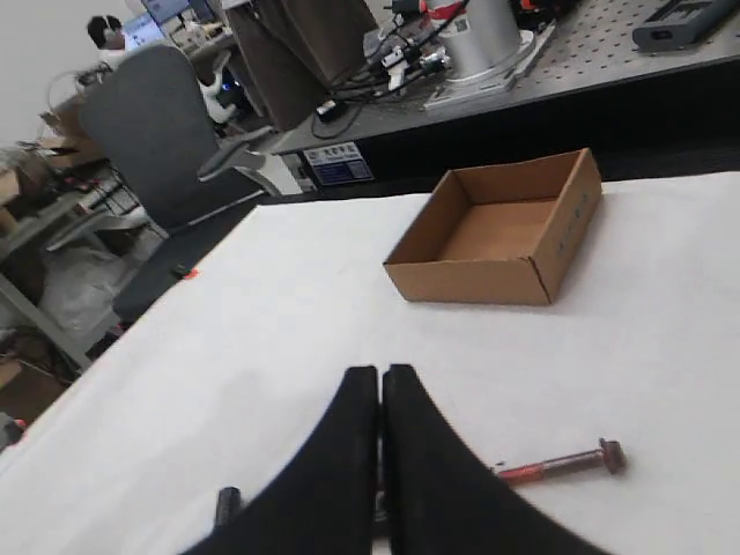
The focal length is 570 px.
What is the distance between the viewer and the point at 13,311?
2.164 m

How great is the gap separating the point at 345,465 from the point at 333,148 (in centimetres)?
79.6

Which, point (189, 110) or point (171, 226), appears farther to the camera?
point (171, 226)

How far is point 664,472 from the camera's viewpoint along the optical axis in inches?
12.24

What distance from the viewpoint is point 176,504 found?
0.470m

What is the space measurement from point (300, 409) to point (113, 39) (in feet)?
11.758

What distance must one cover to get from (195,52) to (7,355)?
6.661ft

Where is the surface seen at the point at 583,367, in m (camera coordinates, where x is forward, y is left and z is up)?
(0.391, -0.142, -0.080)

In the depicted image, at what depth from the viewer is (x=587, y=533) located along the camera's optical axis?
0.304 m

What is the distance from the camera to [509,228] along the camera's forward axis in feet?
1.819

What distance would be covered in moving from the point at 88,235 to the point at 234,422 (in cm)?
225.0

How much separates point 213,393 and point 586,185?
41.1 centimetres

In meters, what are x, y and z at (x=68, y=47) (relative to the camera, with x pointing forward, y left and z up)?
(3.360, 1.823, 1.199)

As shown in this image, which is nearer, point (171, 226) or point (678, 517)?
point (678, 517)

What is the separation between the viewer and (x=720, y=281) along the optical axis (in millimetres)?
393

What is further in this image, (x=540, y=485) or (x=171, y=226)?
(x=171, y=226)

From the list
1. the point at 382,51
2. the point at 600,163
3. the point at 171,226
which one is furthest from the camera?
the point at 171,226

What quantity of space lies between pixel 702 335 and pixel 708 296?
3.6cm

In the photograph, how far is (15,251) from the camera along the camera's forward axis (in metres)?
2.250

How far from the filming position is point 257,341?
0.613 metres

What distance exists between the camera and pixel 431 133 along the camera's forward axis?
0.737 metres

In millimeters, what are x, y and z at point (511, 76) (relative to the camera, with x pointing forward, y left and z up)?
(690, -163, 212)

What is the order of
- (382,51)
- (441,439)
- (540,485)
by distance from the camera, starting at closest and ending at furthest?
(441,439)
(540,485)
(382,51)
